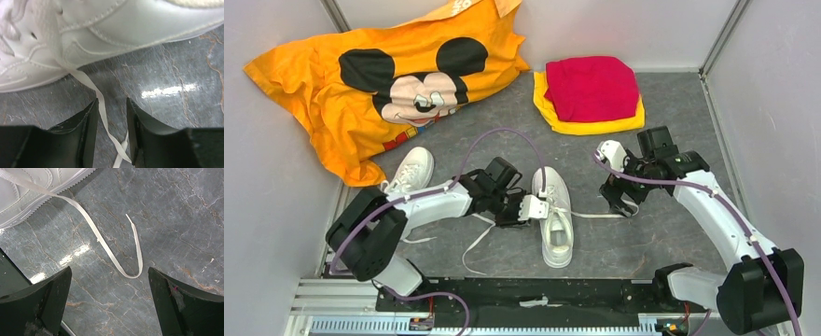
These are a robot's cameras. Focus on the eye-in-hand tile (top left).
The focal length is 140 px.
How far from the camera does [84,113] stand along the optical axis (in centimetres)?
10.0

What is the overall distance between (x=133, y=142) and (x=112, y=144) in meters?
0.08

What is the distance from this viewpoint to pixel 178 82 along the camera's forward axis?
0.512 ft

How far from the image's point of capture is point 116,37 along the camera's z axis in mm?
67

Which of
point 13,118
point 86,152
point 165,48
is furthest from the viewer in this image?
point 13,118

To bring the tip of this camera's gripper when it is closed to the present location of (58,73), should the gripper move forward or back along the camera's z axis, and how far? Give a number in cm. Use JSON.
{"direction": "back", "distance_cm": 3.0}

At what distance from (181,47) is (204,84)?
0.161 ft

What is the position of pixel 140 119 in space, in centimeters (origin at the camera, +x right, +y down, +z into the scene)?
(1.7, 2.3, 9.1)

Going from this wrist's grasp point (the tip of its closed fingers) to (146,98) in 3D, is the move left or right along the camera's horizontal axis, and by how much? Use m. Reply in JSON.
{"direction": "right", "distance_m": 0.040}

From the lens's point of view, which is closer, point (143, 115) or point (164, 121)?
point (143, 115)

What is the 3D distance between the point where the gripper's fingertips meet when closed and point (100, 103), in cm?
2.4

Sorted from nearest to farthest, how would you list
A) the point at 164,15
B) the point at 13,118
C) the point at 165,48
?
the point at 164,15
the point at 165,48
the point at 13,118

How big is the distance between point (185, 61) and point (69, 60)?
0.12 meters

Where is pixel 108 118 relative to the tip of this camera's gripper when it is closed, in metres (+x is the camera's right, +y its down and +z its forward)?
(-0.006, 0.024, 0.021)

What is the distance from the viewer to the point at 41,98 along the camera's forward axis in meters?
0.17

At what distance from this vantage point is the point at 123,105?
0.544ft

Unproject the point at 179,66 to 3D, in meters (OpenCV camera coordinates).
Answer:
(0.073, -0.020, 0.153)

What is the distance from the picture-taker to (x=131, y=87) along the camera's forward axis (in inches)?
6.34

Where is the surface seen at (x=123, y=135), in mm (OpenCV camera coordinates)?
(13, 65, 173)

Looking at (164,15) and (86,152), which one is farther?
(86,152)

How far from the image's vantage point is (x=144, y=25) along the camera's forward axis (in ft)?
0.20

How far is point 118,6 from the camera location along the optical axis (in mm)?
50

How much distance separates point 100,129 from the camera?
0.17m

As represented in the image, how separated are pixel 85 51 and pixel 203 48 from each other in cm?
13.3

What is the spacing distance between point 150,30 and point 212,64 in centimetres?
12.5

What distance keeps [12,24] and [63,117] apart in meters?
0.13

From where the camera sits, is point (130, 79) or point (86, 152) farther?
point (130, 79)
